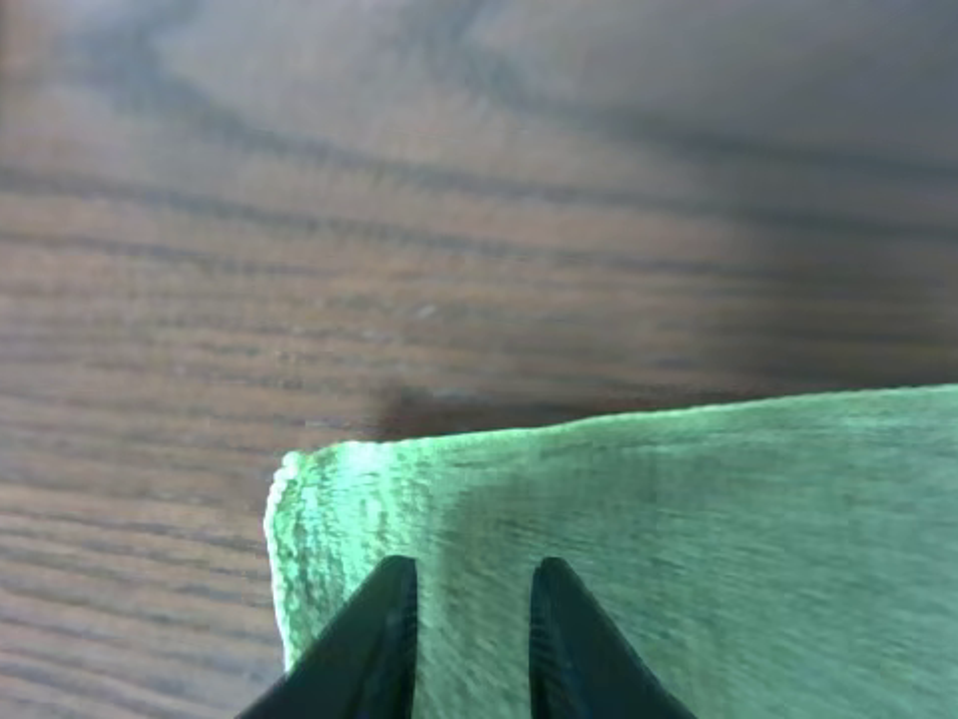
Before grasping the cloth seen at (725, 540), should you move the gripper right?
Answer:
Yes
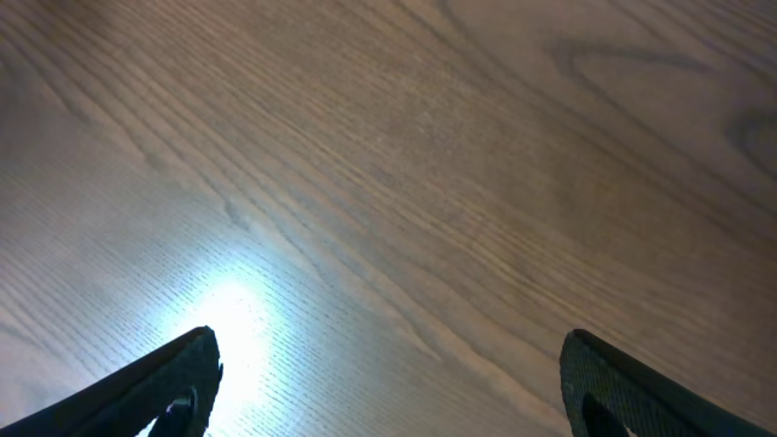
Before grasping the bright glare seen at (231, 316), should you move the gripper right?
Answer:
No
